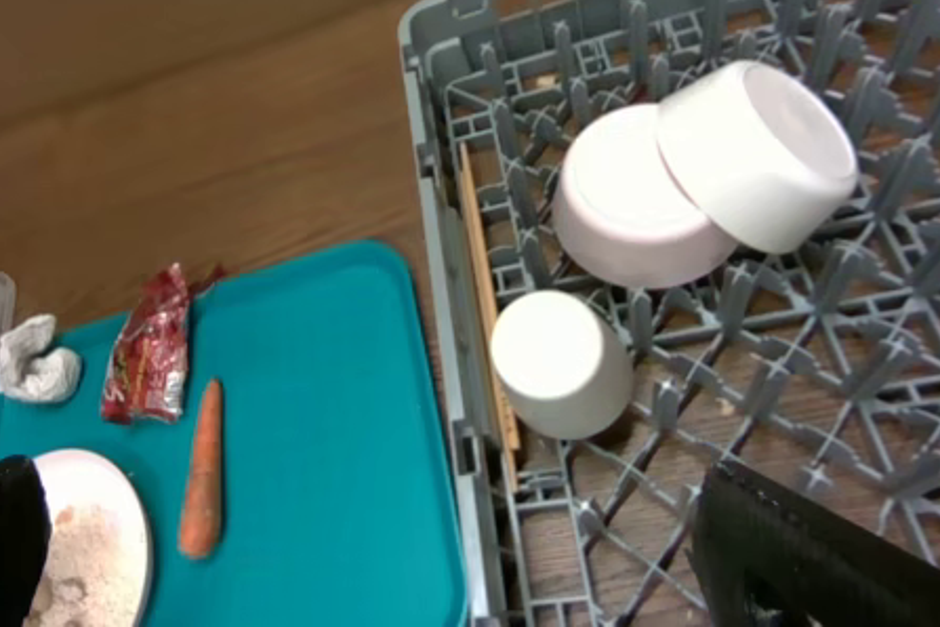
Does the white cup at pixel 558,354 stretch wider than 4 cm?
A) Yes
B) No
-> A
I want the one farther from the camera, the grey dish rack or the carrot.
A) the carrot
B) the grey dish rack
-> A
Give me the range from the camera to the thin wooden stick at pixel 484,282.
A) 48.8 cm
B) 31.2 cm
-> A
